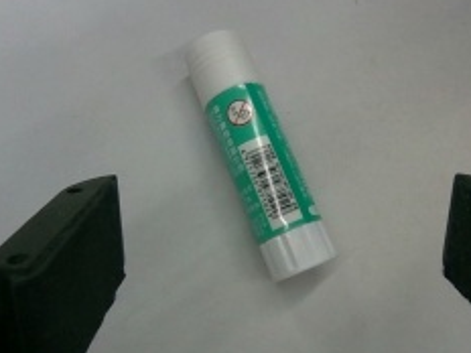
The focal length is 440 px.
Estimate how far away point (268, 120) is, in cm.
16.0
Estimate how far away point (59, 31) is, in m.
0.183
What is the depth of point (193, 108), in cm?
18.3
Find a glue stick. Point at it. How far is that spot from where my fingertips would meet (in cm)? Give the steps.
Where the fingertips would meet: pixel (289, 194), depth ≈ 11.2 cm
Glue stick: pixel (260, 157), depth ≈ 15.4 cm
Forward = object depth - fingertip depth = 15.4 - 11.2 = 4.2 cm
Right of the fingertips ≈ -0.6 cm
Down from the fingertips ≈ -1.0 cm
Distance = √(forward² + right² + down²) = √(4.2² + (-0.6)² + (-1.0)²) = 4.4 cm
